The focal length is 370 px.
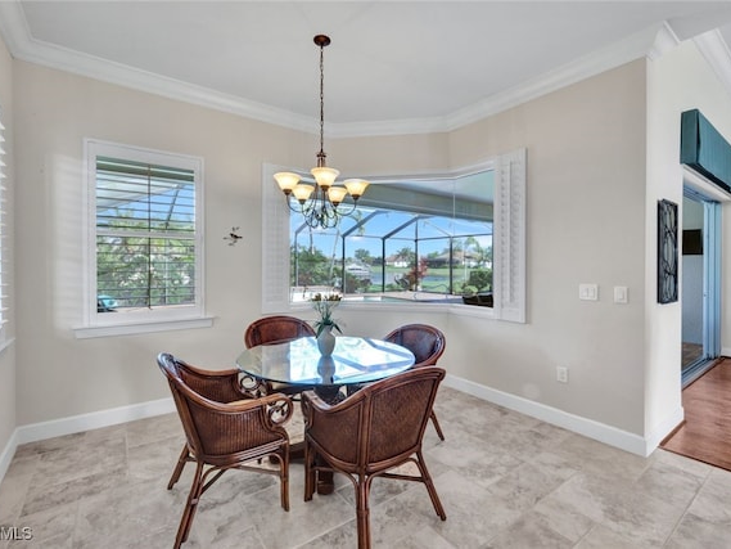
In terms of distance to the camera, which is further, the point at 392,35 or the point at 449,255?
the point at 449,255

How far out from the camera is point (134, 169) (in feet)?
10.1

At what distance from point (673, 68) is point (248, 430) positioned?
13.1 feet

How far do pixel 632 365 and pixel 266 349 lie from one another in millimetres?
2670

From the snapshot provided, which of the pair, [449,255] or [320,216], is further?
[449,255]

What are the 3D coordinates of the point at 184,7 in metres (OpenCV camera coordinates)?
(-1.15, -1.70, 2.29)

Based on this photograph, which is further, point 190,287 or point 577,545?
point 190,287

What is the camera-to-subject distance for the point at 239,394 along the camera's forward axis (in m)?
2.35

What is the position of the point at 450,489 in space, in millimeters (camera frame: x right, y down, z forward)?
(508, 1293, 2223)

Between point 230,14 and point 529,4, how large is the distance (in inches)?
75.1

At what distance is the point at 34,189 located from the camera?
105 inches

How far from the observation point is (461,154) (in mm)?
3964

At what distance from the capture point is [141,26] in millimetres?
2470

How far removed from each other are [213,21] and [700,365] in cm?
646

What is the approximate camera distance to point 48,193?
272 centimetres

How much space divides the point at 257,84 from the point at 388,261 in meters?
2.33

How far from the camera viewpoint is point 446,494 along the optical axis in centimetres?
217

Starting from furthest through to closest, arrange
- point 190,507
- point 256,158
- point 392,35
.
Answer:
1. point 256,158
2. point 392,35
3. point 190,507

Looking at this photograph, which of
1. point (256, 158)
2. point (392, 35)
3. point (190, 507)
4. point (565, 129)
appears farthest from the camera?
point (256, 158)

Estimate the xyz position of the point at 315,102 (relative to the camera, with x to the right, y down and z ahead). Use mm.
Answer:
(-501, -1707, 3623)

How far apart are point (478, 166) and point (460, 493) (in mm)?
2945

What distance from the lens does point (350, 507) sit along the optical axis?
6.70 feet

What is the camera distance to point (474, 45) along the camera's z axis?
2.75 m
